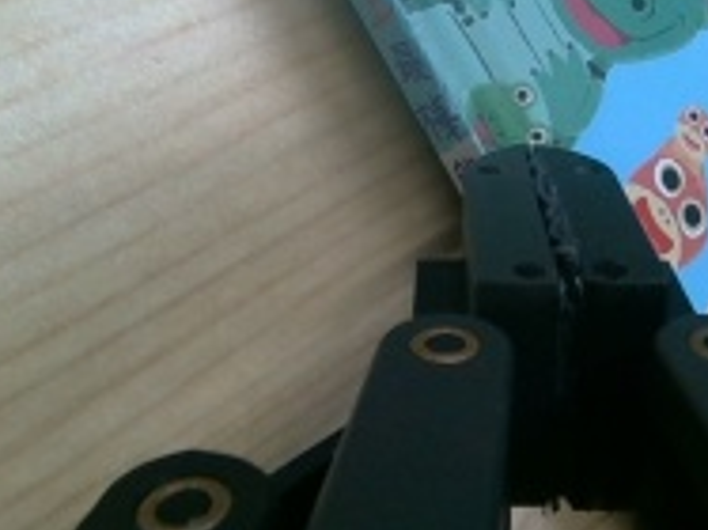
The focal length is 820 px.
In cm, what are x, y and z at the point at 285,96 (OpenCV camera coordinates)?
(-0.9, -2.4, 11.8)

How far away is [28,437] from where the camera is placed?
10.2cm

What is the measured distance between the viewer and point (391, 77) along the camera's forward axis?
4.60 inches

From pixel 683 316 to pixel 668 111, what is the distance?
0.06 metres

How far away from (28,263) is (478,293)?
0.187 feet

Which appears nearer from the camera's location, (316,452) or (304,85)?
(316,452)

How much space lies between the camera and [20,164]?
10.5cm

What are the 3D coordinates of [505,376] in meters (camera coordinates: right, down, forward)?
(0.013, 0.009, 0.069)

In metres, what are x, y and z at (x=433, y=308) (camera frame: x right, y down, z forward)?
(0.009, 0.005, 0.089)

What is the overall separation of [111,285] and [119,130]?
20 mm

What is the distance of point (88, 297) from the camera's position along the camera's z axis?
4.18 inches

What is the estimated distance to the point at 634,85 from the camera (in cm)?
12.2

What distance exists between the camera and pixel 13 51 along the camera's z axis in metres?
0.11

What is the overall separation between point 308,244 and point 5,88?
43 millimetres

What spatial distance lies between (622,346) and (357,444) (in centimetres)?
3.0

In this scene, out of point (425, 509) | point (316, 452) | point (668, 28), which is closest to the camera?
point (425, 509)

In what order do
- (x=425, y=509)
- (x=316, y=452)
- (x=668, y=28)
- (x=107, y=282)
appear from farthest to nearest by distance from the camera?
(x=668, y=28), (x=107, y=282), (x=316, y=452), (x=425, y=509)

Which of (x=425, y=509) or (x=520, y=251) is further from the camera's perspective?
(x=520, y=251)

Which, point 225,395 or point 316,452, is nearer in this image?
point 316,452

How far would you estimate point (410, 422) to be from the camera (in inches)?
2.56

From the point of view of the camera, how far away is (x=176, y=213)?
4.37 inches

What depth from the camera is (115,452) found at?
0.10 m

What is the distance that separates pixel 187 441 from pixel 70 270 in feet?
0.09
